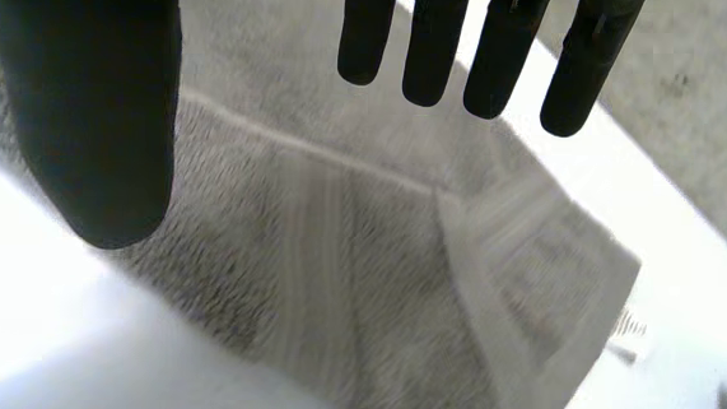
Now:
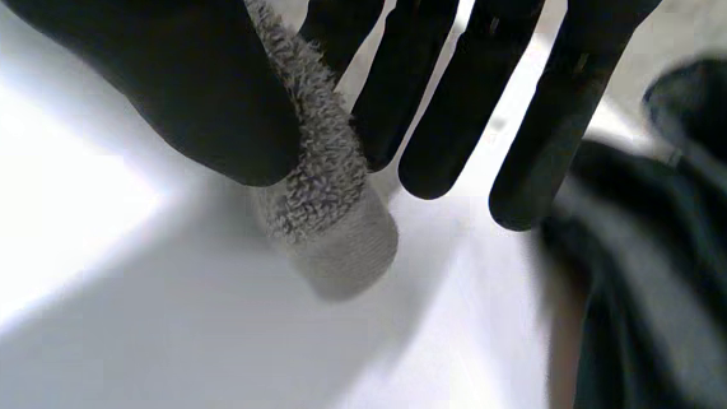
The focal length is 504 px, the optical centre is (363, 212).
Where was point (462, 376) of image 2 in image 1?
out of view
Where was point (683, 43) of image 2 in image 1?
out of view
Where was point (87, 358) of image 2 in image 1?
out of view
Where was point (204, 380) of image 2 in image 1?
out of view
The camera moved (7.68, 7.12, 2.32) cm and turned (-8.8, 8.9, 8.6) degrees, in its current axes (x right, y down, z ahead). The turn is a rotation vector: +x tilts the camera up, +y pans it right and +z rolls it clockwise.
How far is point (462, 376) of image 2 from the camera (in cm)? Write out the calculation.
Match in image 1: out of view, so can't triangulate
Depth by eye ≈ 19.9 cm
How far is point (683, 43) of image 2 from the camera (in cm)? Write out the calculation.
Match in image 1: out of view, so can't triangulate
Depth by eye ≈ 50.0 cm
